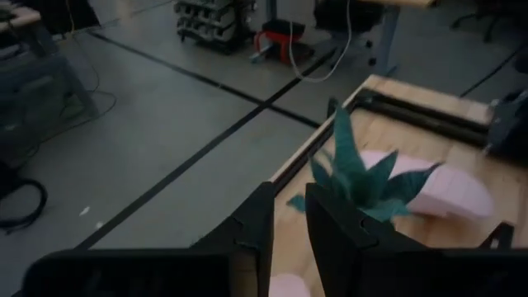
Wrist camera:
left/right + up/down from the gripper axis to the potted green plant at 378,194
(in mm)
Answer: right 142 millimetres and down 123 millimetres
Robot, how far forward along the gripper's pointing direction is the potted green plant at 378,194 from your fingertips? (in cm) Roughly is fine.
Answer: 22 centimetres
